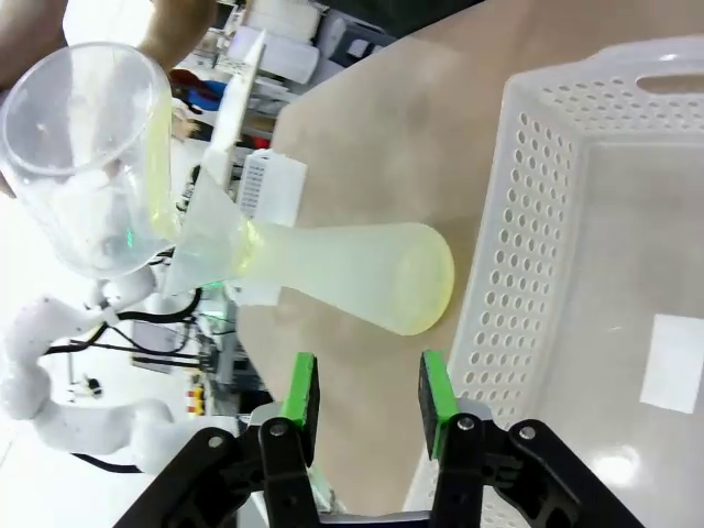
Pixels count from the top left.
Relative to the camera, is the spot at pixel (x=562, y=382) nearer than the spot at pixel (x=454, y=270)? yes
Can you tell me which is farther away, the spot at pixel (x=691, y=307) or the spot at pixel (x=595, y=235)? the spot at pixel (x=595, y=235)
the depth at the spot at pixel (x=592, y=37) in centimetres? 23 centimetres
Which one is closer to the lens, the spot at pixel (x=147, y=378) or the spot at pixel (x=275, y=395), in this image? the spot at pixel (x=275, y=395)
